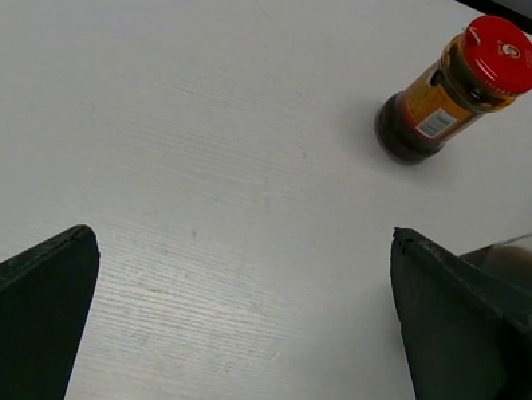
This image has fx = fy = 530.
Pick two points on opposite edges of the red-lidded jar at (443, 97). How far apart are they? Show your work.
Real size ≈ 14.4 cm
Edges: (382, 143), (525, 37)
Size in pixels = sqrt((525 - 382)^2 + (143 - 37)^2) = 178 px
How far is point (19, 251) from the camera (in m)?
0.350
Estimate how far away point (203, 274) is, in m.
0.386
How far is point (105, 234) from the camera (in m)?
0.373
